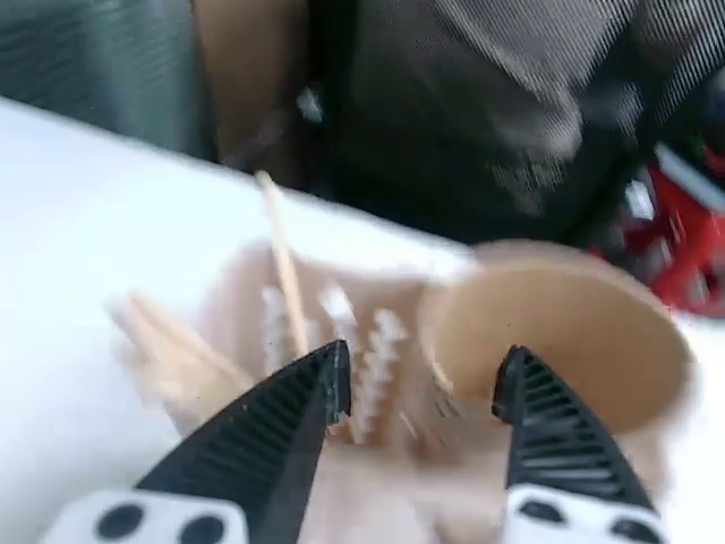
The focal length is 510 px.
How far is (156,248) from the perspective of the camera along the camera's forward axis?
39.7 centimetres

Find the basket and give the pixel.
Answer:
(249, 305)

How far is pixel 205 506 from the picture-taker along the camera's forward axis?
0.248ft

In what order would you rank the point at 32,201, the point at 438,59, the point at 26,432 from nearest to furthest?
the point at 26,432
the point at 32,201
the point at 438,59

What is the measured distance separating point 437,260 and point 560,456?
35.2cm

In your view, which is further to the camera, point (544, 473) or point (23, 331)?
point (23, 331)

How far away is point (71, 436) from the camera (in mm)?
285

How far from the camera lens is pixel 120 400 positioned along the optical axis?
30.5cm

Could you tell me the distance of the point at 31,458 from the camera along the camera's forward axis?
0.896 feet

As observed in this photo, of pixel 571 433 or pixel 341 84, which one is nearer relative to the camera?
pixel 571 433

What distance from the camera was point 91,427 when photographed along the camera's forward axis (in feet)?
0.952

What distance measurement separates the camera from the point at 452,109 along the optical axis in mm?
647

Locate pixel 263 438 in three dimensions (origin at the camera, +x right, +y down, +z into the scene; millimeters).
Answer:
(-20, 31, 96)

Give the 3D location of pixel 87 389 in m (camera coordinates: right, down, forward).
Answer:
(-0.170, 0.070, 0.306)

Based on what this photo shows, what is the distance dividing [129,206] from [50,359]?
0.153 metres

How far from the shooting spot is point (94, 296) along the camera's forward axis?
35.6 centimetres

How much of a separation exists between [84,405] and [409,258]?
25.7cm

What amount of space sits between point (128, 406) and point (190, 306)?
8.2 centimetres
